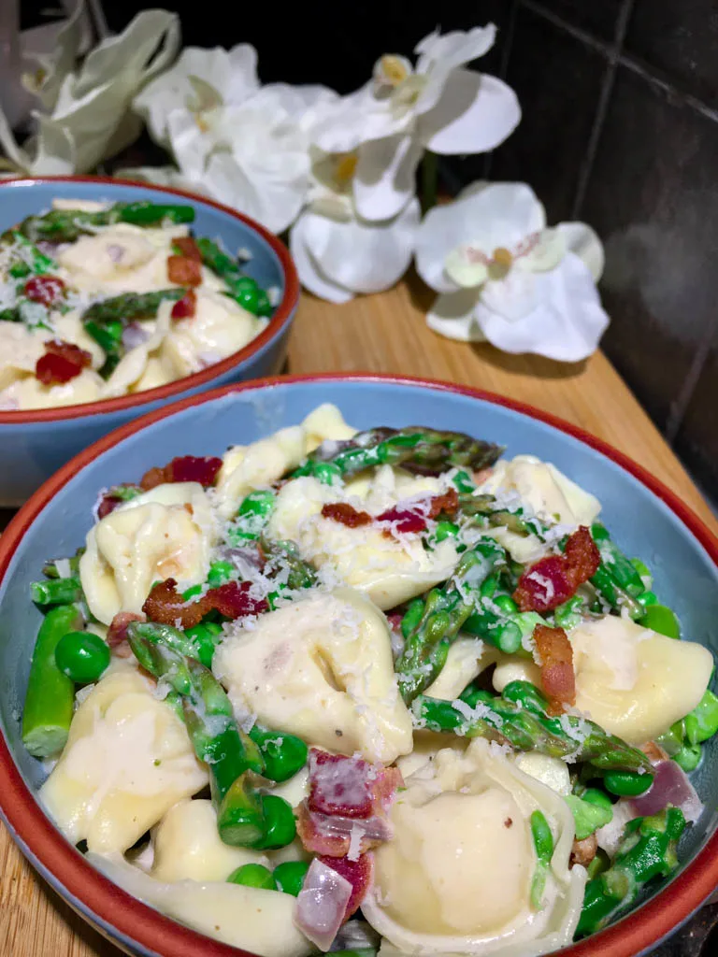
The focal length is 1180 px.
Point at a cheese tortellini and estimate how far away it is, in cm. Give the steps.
Position in the image: (320, 675)
Edge pixels: (236, 631), (409, 721)
Span in the image = sqrt((409 - 236)^2 + (721 - 631)^2) = 195 px
True span: about 3.9 cm
Depth = focal length * true span / span in the image = 1180 * 3.9 / 195 = 23.6 cm
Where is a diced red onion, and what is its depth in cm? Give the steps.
Position in the image: (322, 904)
Edge pixels: (319, 949), (326, 864)
Span in the image = sqrt((326 - 319)^2 + (949 - 864)^2) = 85 px
True span: about 1.5 cm
Depth = focal length * true span / span in the image = 1180 * 1.5 / 85 = 20.8 cm
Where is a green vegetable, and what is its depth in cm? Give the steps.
Position in the image: (530, 727)
Edge pixels: (415, 699), (647, 758)
Span in the image = sqrt((647 - 415)^2 + (758 - 699)^2) = 239 px
True span: about 4.8 cm
Depth = focal length * true span / span in the image = 1180 * 4.8 / 239 = 23.7 cm
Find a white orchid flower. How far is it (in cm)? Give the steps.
Position in the image: (419, 118)
Edge pixels: (353, 181), (495, 35)
Span in the image = sqrt((495 - 353)^2 + (181 - 35)^2) = 204 px
True span: about 6.9 cm
Depth = focal length * true span / span in the image = 1180 * 6.9 / 204 = 39.9 cm
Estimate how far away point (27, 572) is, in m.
0.262
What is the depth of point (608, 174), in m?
0.394
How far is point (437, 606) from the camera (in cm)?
25.0
